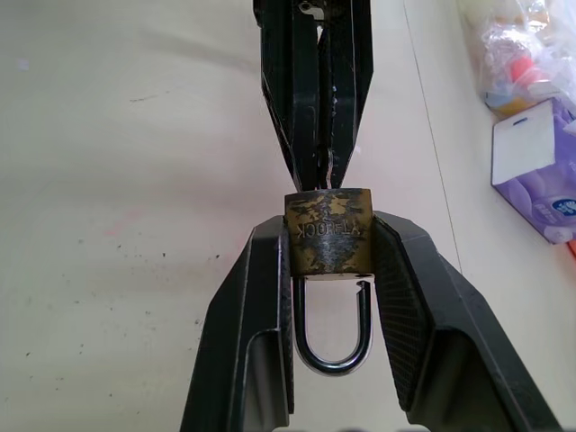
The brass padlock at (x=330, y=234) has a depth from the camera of 91 millimeters.
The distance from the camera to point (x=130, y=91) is 175 millimeters.
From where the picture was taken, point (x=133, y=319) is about 144 millimeters away.
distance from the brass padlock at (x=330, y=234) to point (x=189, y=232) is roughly 96 millimeters
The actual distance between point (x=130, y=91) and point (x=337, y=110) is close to 120 millimeters.
